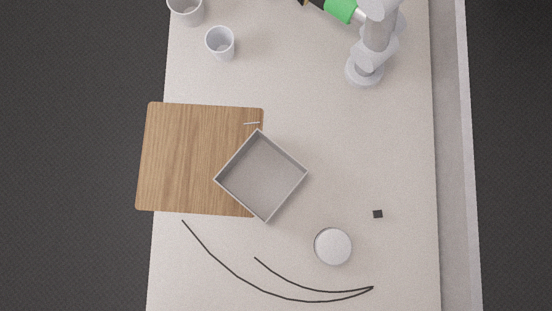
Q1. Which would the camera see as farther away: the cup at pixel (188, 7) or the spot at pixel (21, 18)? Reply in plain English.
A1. The spot at pixel (21, 18) is further away.

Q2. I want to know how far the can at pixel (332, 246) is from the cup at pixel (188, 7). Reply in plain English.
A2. Roughly 695 millimetres.

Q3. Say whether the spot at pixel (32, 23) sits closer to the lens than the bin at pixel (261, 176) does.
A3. No

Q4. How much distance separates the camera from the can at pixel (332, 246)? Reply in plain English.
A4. Close to 844 millimetres.

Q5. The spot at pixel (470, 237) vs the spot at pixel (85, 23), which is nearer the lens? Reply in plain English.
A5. The spot at pixel (470, 237), by the look of it.

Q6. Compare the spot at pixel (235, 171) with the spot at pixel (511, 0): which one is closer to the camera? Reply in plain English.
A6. The spot at pixel (235, 171) sits closer.

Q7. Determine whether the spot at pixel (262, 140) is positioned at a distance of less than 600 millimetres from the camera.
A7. No

